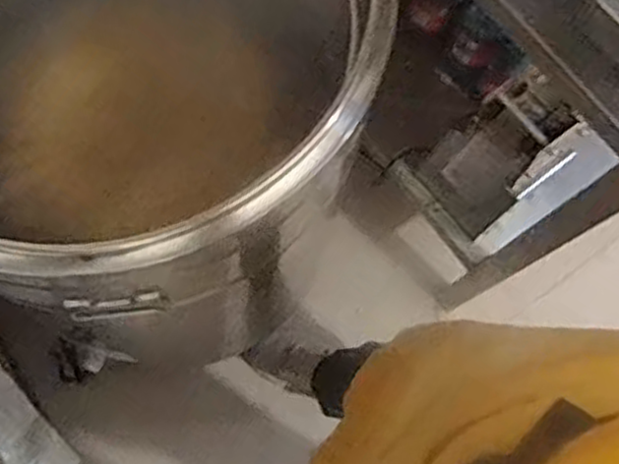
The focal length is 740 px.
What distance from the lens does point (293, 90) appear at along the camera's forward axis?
36.85 inches

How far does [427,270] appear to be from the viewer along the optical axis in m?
1.36

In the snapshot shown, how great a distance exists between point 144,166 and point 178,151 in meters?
0.05

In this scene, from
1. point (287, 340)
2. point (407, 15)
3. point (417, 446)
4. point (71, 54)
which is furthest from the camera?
point (287, 340)

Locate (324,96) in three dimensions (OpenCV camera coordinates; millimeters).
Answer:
(17, -173, 926)

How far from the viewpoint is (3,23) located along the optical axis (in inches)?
32.80

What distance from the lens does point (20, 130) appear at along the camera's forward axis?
85.8 cm

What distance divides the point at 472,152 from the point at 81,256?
0.60m

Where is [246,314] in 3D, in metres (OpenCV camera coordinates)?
(-0.097, 0.122, 1.116)

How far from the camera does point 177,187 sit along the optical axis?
936mm

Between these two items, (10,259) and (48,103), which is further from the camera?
(48,103)

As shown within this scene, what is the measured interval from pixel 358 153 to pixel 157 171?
458mm

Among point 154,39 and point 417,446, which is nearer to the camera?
point 417,446

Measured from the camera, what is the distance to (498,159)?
3.236 feet

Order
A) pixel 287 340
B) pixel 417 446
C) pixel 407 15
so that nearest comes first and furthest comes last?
1. pixel 417 446
2. pixel 407 15
3. pixel 287 340

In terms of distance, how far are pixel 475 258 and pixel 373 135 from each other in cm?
26.3

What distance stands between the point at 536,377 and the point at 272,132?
21.60 inches

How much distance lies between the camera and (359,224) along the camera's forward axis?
4.346 feet

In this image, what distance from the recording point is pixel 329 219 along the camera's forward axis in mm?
1306

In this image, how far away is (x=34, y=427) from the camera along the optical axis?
1046mm

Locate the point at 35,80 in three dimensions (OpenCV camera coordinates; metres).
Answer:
(-0.335, -0.187, 0.863)

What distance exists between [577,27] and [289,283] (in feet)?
2.55

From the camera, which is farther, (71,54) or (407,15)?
(407,15)
